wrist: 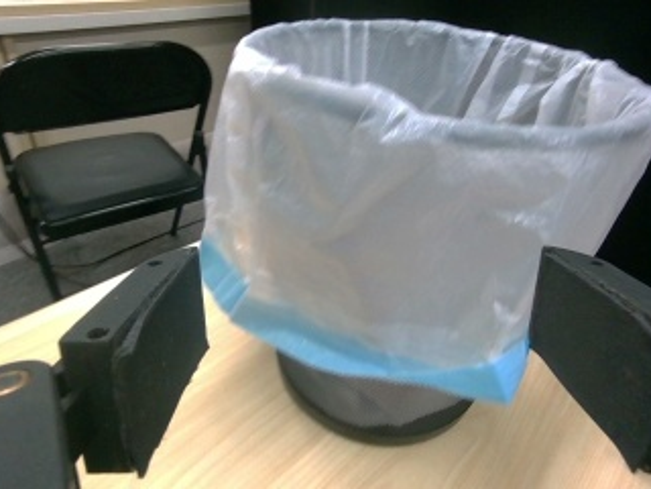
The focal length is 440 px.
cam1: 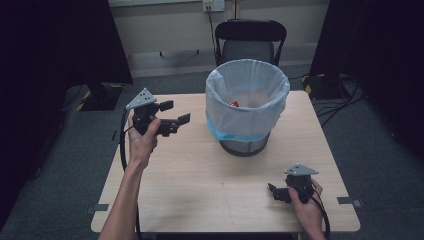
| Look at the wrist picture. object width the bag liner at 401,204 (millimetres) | 224 |
